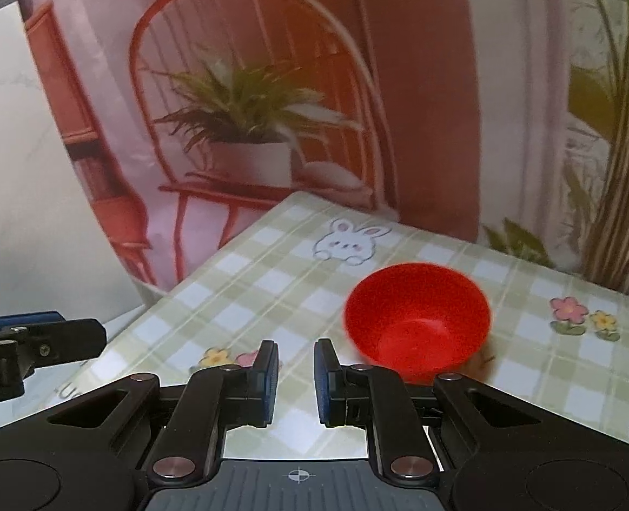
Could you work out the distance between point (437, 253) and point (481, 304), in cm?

14.7 centimetres

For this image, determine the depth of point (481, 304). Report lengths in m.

0.306 metres

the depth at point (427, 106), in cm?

40.7 centimetres

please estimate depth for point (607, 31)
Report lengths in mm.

242 millimetres

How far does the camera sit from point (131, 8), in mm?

470 millimetres

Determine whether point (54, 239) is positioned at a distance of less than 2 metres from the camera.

Yes

